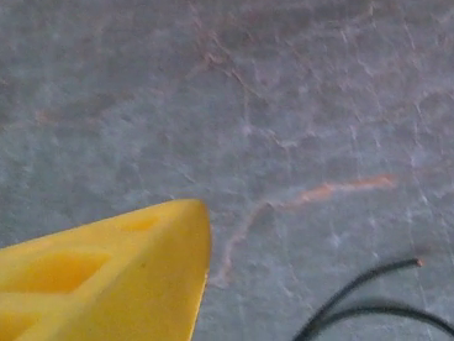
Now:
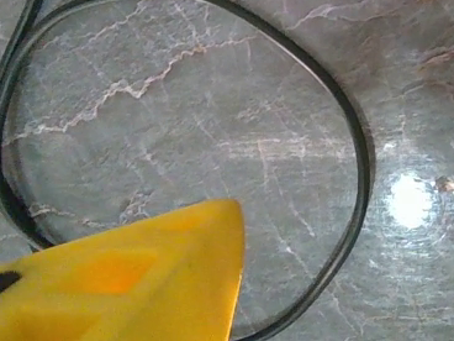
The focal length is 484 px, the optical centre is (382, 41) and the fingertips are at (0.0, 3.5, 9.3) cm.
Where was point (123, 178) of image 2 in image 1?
out of view
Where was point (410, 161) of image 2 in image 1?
out of view
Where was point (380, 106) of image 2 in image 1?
out of view
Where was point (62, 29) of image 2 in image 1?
[350, 316]
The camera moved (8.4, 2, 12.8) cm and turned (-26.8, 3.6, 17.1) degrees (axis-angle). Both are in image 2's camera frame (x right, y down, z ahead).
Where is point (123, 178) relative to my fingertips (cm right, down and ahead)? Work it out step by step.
Same point in image 1: out of view, so can't triangulate
Estimated depth ~ 14.4 cm
Right of the camera = (x - centre x) * depth / focal length = (123 - 382) * 14.4 / 484 = -7.7 cm
Down from the camera = (y - centre y) * depth / focal length = (178 - 41) * 14.4 / 484 = 4.1 cm
Offset = (right, down, depth) - fingertips = (-7.7, 4.1, 14.4) - (0.0, 3.5, 9.3) = (-7.7, 0.6, 5.1) cm
Would closing now pinch that exact spot? no
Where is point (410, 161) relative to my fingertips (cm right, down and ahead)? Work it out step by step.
Same point in image 1: out of view, so can't triangulate
Estimated depth ~ 12.6 cm
Right of the camera = (x - centre x) * depth / focal length = (410 - 382) * 12.6 / 484 = 0.7 cm
Down from the camera = (y - centre y) * depth / focal length = (161 - 41) * 12.6 / 484 = 3.1 cm
Offset = (right, down, depth) - fingertips = (0.7, 3.1, 12.6) - (0.0, 3.5, 9.3) = (0.7, -0.4, 3.3) cm
Would closing now pinch that exact spot? no
